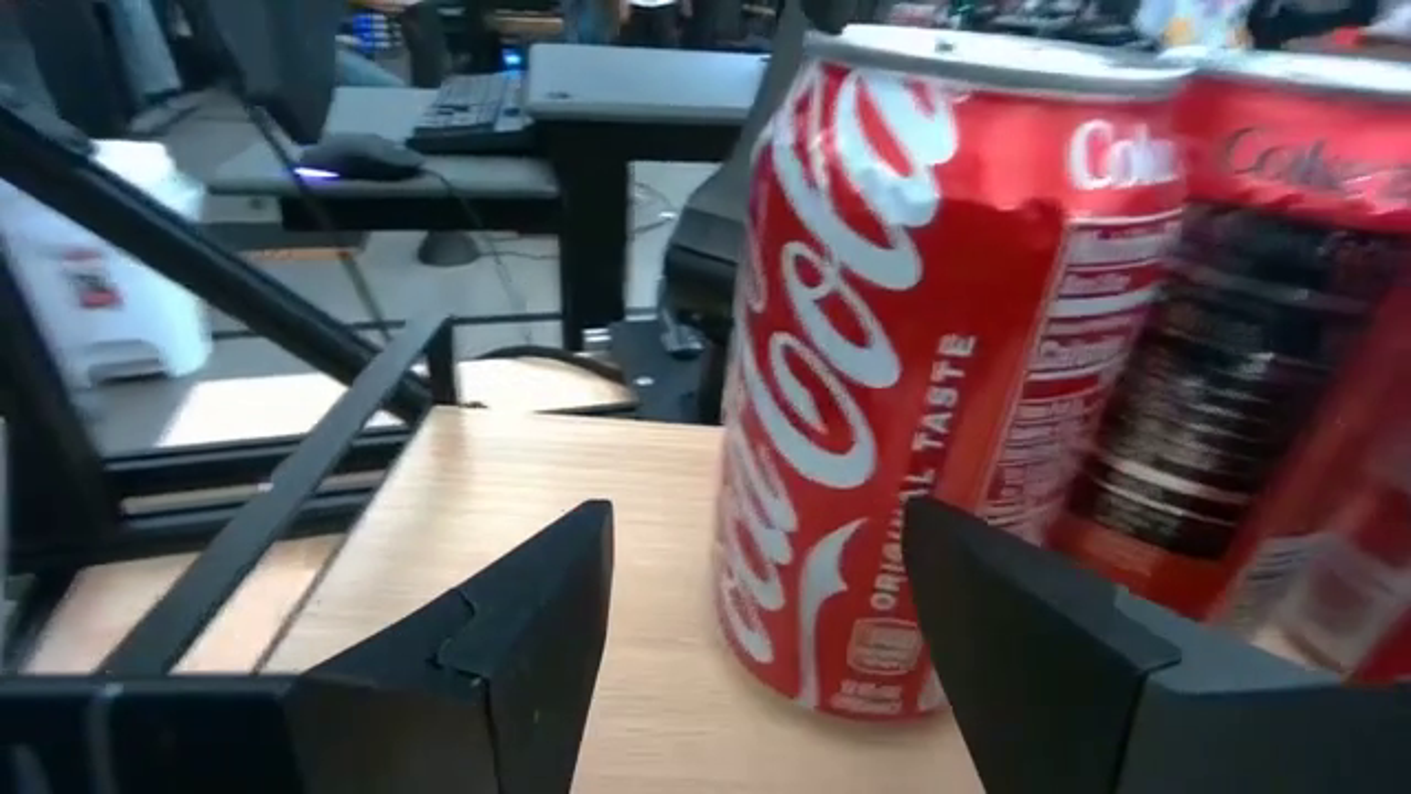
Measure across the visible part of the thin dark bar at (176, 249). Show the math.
Actual span ~ 2.3 cm
Edges: (162, 273), (191, 226)
Apparent span = sqrt((191 - 162)**2 + (273 - 226)**2) = 55 px
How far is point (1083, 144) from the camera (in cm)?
9.4
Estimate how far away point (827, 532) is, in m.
0.125
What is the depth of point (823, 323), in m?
0.109
